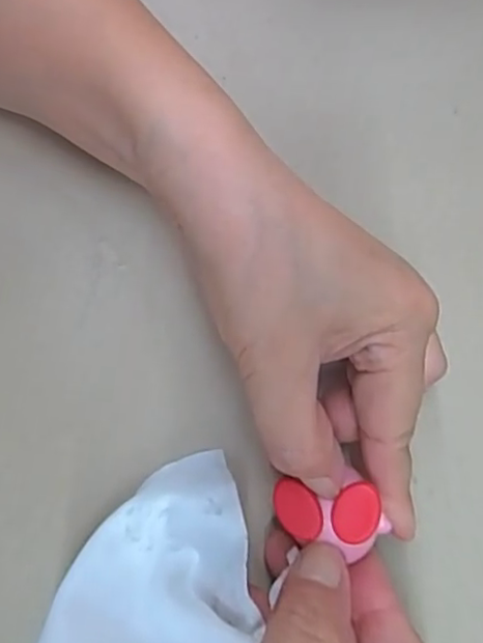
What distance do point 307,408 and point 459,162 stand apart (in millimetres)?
145

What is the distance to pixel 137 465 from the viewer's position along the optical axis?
0.236m

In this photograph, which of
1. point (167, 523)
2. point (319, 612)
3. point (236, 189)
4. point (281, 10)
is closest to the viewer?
point (236, 189)

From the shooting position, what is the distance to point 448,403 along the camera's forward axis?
24.8 cm

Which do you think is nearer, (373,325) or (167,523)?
(373,325)

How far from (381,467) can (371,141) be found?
135mm

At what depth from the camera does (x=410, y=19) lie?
267 mm

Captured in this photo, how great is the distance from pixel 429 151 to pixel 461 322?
7.4cm

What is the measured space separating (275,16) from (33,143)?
13.4cm

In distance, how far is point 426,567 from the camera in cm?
24.1

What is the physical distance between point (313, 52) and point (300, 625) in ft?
0.725

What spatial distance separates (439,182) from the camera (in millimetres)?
260

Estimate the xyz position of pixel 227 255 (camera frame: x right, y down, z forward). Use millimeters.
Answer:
(-5, -22, 178)

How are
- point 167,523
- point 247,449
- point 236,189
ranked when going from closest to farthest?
point 236,189
point 167,523
point 247,449

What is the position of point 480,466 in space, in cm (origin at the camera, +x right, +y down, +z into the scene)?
(8.6, 4.6, 24.7)

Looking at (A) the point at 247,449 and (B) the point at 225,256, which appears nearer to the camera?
(B) the point at 225,256

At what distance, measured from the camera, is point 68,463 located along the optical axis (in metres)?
0.233

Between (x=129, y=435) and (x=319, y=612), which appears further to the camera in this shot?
(x=129, y=435)

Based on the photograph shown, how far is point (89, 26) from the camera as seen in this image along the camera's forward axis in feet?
0.612

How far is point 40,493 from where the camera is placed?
0.231 metres

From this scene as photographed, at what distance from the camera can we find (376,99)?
26.2cm

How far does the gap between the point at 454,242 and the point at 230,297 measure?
122 millimetres

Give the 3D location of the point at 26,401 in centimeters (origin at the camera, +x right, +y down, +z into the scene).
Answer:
(-8.2, 2.7, 23.5)
